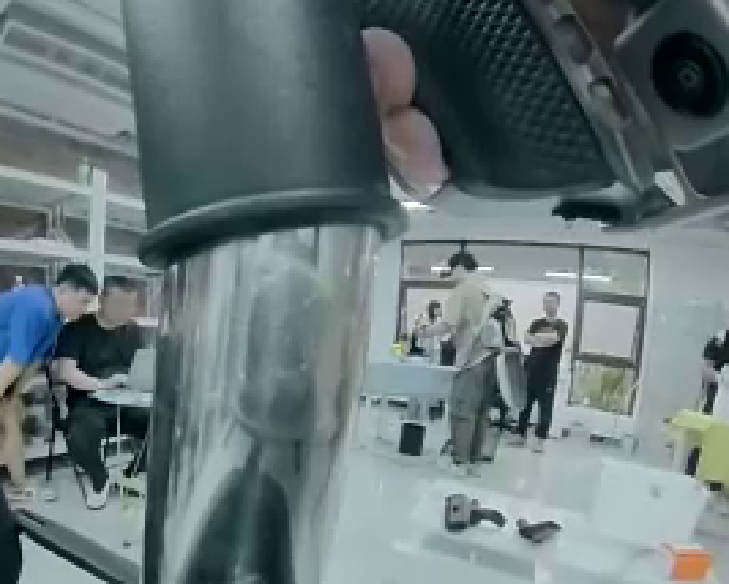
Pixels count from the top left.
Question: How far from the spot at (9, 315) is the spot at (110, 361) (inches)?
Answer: 23.6 inches

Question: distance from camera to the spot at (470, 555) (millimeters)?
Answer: 1264 millimeters

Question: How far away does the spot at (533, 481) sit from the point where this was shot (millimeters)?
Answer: 3393 millimeters

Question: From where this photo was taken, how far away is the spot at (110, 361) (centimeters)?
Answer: 186.6 centimeters

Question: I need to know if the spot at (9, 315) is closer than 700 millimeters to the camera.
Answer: nope

